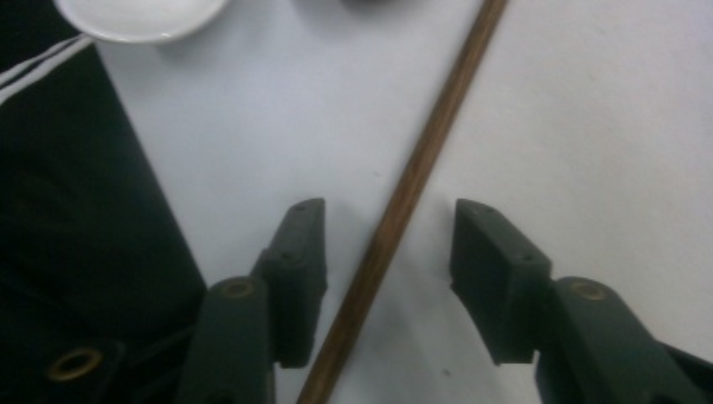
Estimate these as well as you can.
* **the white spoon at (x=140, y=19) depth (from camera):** 10 centimetres
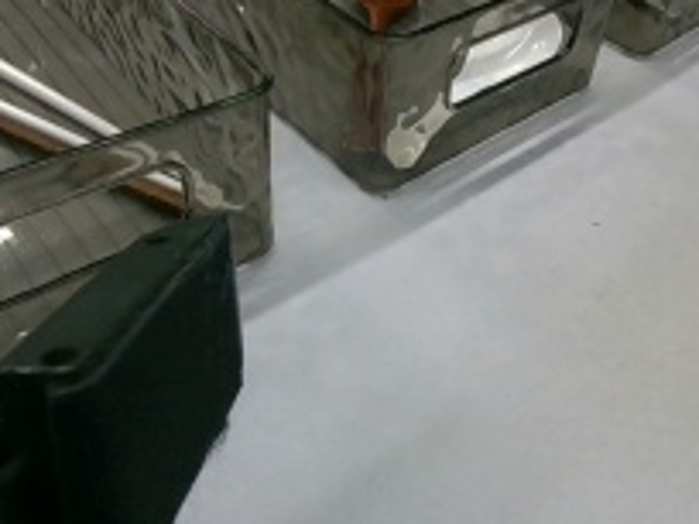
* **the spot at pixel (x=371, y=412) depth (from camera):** 25 centimetres
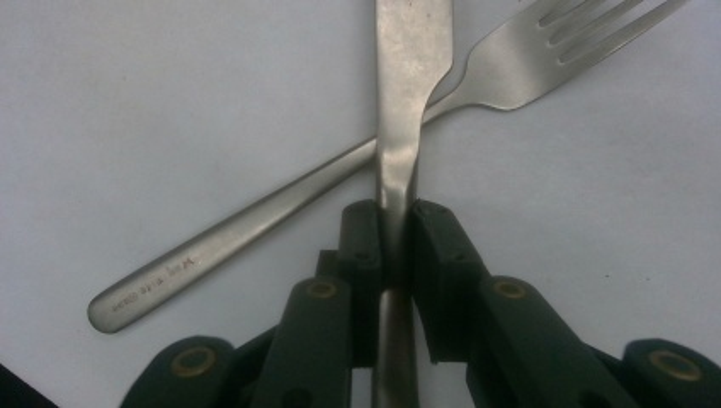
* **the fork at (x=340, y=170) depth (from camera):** 11 centimetres
